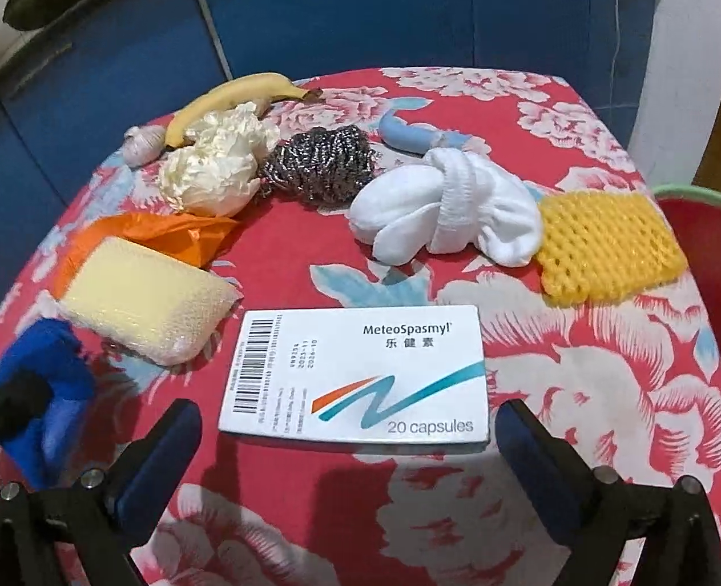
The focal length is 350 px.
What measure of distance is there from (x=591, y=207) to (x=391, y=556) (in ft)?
0.563

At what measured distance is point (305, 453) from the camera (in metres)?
0.116

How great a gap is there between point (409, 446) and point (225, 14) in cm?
59.0

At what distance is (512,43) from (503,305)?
732mm

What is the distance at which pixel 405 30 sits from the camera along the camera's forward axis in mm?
493

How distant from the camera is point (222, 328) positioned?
155 millimetres

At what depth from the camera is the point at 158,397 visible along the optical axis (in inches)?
5.41

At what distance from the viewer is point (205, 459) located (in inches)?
4.64

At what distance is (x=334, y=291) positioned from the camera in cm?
15.7

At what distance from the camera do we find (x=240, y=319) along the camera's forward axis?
0.157 meters

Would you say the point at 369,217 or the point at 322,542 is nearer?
the point at 322,542

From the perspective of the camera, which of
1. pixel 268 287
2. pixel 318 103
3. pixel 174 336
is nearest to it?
pixel 174 336

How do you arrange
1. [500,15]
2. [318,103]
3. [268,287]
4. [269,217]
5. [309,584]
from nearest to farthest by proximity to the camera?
[309,584], [268,287], [269,217], [318,103], [500,15]

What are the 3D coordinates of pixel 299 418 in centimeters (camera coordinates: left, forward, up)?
(1.9, 10.6, -4.0)

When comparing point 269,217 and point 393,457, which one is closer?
point 393,457

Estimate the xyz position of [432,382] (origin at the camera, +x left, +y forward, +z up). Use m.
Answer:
(-0.023, 0.106, -0.028)

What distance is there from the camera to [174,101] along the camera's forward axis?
452mm

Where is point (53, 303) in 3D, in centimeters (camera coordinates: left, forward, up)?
(24.0, 19.6, -0.7)

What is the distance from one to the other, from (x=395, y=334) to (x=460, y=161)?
7.3 cm

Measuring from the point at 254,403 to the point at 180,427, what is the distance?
0.028 meters

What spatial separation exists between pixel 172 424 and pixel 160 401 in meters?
0.062

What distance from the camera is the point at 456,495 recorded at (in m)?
0.100

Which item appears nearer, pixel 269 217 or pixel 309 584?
pixel 309 584
